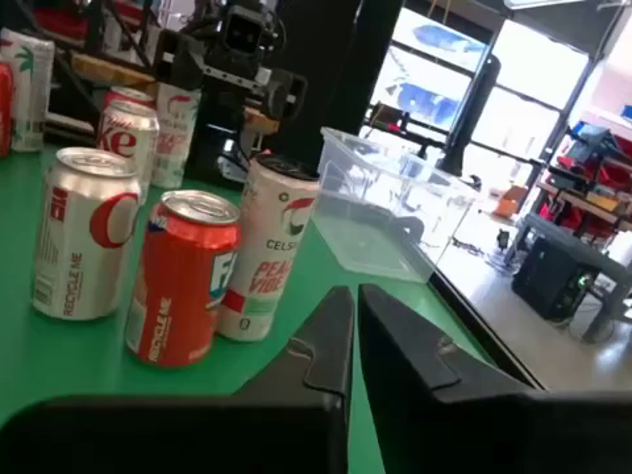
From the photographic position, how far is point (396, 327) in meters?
0.08

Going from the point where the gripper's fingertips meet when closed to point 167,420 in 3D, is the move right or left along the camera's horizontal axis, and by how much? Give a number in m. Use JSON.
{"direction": "left", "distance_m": 0.025}

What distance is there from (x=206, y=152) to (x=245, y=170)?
9.3 cm

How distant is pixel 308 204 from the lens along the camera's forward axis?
1.110 feet

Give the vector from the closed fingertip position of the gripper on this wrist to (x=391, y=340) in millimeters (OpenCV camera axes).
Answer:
(1, 0, -34)

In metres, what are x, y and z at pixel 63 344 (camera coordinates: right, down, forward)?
(-0.180, 0.077, 0.307)

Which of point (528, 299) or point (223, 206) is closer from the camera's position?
point (223, 206)

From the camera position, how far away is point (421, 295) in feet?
1.96

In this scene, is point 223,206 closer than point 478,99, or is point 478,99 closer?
point 223,206

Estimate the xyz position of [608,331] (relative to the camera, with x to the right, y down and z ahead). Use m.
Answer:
(2.234, 0.717, 3.193)

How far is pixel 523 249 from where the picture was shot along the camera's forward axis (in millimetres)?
3674

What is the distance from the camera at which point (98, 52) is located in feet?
5.36

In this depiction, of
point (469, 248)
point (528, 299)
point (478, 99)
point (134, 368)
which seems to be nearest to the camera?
point (134, 368)

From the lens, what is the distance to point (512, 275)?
3.67 metres

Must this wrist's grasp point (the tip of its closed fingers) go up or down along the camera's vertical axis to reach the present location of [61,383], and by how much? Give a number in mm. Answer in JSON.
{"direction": "down", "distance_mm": 76}

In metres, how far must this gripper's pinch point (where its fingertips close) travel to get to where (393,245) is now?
0.49

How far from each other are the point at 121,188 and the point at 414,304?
1.281 feet

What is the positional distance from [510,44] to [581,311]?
267.2cm

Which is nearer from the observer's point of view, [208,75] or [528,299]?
[208,75]

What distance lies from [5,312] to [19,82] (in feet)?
1.22

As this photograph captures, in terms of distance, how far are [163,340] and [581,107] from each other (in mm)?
5059

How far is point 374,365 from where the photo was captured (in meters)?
0.09

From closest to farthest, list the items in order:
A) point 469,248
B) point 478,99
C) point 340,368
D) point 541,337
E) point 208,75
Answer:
point 340,368 < point 208,75 < point 478,99 < point 541,337 < point 469,248

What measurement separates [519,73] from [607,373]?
3.05 meters

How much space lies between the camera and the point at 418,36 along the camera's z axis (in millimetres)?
4179

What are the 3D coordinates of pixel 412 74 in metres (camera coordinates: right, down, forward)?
(0.974, -1.632, 4.270)

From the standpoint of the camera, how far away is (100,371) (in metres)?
0.29
